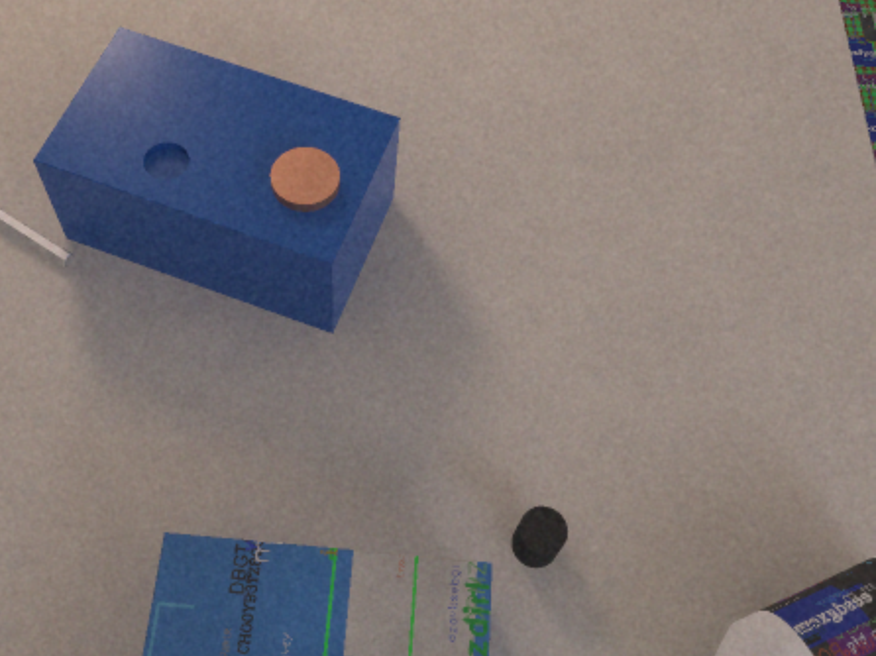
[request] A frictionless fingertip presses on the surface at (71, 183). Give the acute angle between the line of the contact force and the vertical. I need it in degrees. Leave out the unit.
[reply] 89
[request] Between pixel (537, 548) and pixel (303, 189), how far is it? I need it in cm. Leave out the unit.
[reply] 21.1
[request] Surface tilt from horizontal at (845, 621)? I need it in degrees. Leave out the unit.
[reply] 18
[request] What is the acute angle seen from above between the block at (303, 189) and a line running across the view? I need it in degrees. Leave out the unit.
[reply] 19
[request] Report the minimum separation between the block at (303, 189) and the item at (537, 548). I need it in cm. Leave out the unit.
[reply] 14.6
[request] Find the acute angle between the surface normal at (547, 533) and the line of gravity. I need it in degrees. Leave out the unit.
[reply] 0
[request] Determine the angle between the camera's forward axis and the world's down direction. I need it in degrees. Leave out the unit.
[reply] 27
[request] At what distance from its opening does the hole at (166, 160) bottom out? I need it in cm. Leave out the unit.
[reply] 0.5
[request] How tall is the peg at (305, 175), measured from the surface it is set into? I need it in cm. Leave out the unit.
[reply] 0.7
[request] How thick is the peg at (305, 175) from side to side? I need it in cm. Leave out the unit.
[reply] 3.5
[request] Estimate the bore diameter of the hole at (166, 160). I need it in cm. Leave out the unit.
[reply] 2.4
